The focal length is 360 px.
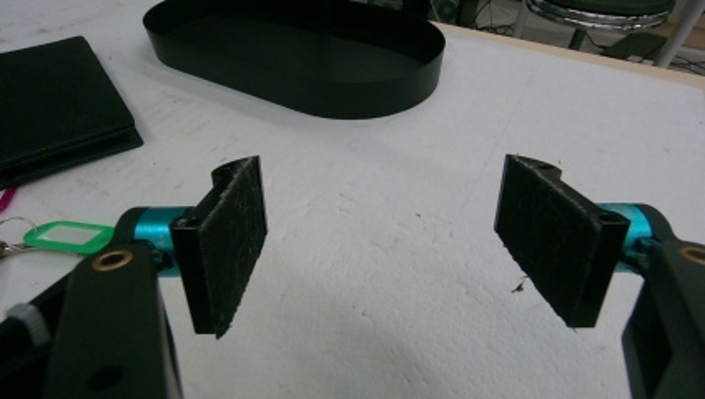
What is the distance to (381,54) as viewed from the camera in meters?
0.34

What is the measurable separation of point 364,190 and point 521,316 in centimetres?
10.4

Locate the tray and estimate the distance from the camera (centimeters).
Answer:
(301, 55), 34.6 centimeters

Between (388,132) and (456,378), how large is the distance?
16.5 cm

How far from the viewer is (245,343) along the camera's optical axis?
0.15m

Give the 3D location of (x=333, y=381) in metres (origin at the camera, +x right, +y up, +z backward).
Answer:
(-0.007, -0.070, -0.139)

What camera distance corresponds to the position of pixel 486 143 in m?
0.24

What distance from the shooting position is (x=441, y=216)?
19.8 centimetres

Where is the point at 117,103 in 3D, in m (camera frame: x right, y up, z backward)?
(-0.165, 0.067, -0.252)

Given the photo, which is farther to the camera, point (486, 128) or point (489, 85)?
point (489, 85)

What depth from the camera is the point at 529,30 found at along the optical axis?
6.273 feet

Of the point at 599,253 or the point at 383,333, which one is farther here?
the point at 383,333

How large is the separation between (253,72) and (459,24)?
158.3cm

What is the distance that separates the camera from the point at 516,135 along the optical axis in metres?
0.25

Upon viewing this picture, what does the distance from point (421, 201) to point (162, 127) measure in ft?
0.64

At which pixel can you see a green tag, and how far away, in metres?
(67, 238), 0.188 metres

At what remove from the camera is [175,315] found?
0.16m

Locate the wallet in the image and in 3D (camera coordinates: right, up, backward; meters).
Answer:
(59, 103), at (-0.207, 0.067, -0.253)

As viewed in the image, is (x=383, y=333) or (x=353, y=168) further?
(x=353, y=168)

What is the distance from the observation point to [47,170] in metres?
0.22
